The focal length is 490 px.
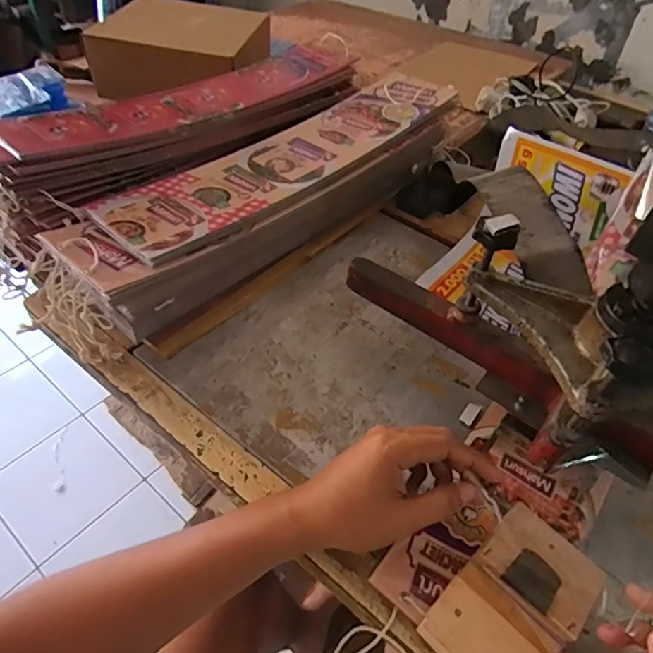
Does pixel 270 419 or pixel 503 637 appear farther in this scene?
pixel 270 419

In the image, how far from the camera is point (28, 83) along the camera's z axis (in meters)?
0.82

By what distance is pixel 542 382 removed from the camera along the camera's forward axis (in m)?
0.43

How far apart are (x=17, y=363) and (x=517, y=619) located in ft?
5.80

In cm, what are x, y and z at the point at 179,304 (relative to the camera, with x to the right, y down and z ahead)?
(-15.6, -2.4, 51.7)

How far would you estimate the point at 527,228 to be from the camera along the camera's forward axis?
1.542ft

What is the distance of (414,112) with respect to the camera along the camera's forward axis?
2.372 feet

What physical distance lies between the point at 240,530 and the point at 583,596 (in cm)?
24.8

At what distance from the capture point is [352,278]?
520 mm

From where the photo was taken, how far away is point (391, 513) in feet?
1.14

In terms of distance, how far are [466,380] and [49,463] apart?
1321mm

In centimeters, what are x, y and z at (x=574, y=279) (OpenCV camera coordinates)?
(22.7, -4.3, 44.7)

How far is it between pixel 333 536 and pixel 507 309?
22.3cm

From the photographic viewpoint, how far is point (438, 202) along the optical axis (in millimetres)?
711

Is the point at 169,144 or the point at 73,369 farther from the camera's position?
the point at 73,369

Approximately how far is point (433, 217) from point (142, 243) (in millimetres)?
415

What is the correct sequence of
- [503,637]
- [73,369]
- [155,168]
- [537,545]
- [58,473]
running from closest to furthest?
1. [503,637]
2. [537,545]
3. [155,168]
4. [58,473]
5. [73,369]

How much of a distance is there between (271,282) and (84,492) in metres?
1.09

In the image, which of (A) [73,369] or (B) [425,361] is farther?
(A) [73,369]

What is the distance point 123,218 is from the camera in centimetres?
52.1

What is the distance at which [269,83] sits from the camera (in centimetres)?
76.3

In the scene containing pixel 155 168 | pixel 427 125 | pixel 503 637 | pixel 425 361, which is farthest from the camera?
pixel 427 125

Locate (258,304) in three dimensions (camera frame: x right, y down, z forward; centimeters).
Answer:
(-7.9, -2.6, 56.7)
